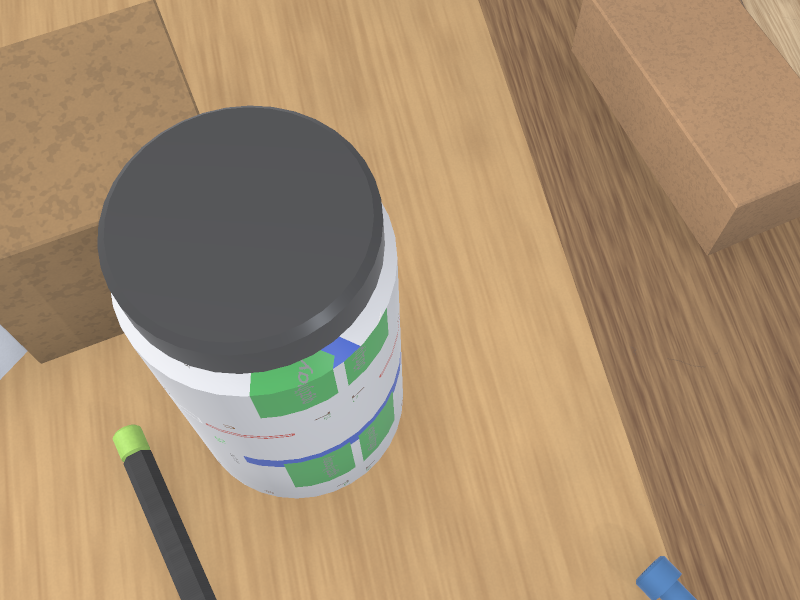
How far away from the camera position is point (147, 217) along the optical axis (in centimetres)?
20.2

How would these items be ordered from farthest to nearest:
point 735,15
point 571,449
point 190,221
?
point 735,15 → point 571,449 → point 190,221

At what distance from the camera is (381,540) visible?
0.30m

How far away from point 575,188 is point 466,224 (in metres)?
0.04

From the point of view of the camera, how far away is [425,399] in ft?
1.04

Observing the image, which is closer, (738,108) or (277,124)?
(277,124)

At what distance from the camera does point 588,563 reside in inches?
11.49

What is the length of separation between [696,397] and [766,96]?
0.358 feet

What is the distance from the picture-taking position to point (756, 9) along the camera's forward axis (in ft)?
4.18

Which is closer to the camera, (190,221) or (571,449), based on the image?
(190,221)

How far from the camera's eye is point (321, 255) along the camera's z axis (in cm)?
19.7

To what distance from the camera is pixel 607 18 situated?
341 millimetres

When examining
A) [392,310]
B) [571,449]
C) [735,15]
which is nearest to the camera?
[392,310]

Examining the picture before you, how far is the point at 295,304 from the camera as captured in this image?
7.58 inches

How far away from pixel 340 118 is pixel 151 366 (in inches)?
7.13

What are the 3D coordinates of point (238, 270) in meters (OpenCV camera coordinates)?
(-0.034, -0.006, 0.196)

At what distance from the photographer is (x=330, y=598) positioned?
0.947ft

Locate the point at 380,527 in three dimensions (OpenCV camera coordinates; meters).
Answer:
(-0.006, 0.073, 0.298)

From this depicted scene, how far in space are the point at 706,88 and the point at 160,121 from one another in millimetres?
189

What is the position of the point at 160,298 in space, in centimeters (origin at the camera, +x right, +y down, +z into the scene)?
(-5.0, 0.0, 19.4)

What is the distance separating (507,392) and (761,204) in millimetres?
108

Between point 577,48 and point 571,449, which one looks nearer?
point 571,449

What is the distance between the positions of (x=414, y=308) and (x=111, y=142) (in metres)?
0.12
